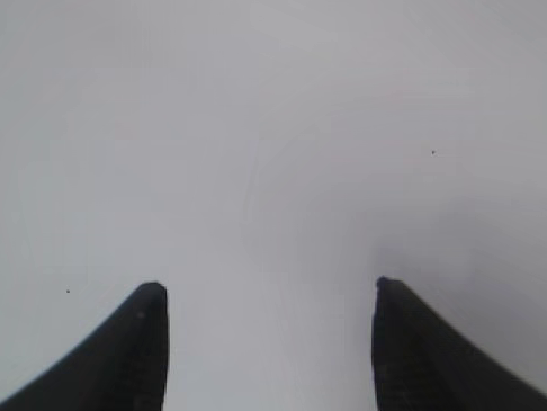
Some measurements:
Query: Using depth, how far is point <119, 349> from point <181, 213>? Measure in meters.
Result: Best guess: 0.258 meters.
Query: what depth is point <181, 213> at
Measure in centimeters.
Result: Estimated at 34.4 centimeters.
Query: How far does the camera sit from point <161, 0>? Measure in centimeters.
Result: I'd say 32.4 centimeters.
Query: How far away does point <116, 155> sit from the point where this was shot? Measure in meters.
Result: Somewhere near 0.347 meters.
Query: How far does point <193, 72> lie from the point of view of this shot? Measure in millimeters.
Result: Somewhere near 328 millimeters.
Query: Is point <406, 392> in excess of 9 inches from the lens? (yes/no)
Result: No
